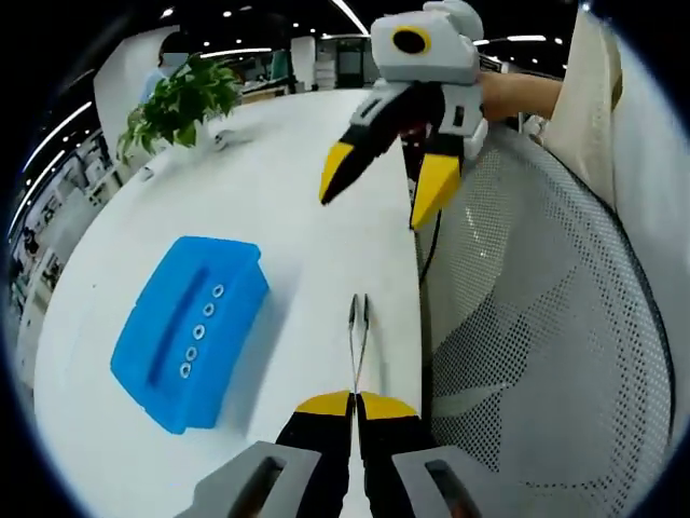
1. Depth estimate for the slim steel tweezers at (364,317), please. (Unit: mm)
Approx. 199 millimetres
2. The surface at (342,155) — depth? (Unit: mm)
Approx. 140 millimetres
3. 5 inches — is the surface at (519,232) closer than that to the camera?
No
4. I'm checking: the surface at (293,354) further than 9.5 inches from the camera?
No
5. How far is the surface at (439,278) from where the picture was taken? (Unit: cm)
Approx. 23.5 centimetres
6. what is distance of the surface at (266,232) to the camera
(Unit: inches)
Approx. 10.5 inches
